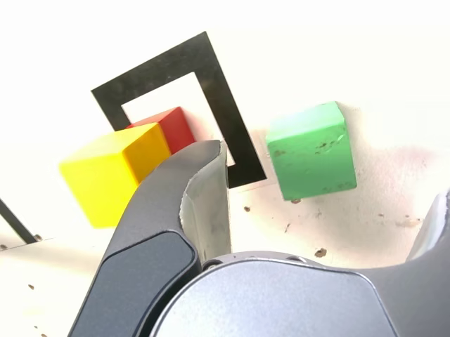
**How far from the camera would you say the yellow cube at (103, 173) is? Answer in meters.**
Approximately 0.127 m

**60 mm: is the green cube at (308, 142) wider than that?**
No

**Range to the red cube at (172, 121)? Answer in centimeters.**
Approximately 17.5 cm

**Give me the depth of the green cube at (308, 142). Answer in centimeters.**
Approximately 14.1 cm

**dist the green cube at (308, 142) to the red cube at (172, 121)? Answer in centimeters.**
Approximately 8.5 cm

